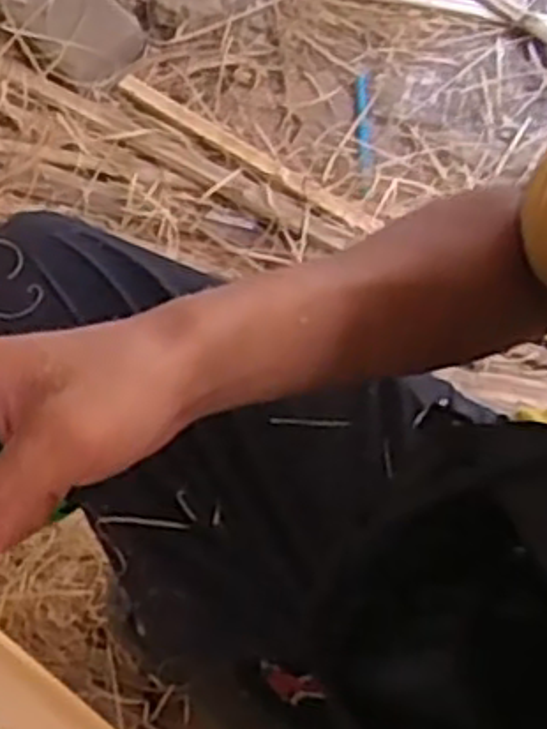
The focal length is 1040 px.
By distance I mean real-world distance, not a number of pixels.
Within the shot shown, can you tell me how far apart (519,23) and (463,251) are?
80.4 centimetres

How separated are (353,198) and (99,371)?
2.537 ft

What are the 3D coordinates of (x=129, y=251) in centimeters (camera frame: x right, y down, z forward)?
(-9.7, -7.7, 69.5)

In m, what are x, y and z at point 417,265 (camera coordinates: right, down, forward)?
(0.064, -0.046, 0.481)

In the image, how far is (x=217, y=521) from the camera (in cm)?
70.0

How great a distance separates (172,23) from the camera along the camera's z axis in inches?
45.25

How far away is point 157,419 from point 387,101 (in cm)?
87.4

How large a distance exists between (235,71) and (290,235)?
0.718 ft

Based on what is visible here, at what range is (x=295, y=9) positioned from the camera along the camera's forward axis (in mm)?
1186

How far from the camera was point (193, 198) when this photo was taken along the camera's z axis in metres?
1.08

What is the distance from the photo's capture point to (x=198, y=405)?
1.302 ft

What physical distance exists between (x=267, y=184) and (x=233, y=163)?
0.139 ft

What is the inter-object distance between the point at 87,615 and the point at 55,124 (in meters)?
0.52

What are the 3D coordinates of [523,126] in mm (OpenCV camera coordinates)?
(268, -260, 1155)

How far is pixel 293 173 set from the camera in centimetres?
109.4

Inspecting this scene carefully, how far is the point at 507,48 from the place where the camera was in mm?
1185

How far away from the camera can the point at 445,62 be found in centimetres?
118.3

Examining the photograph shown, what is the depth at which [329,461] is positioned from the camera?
65.2cm
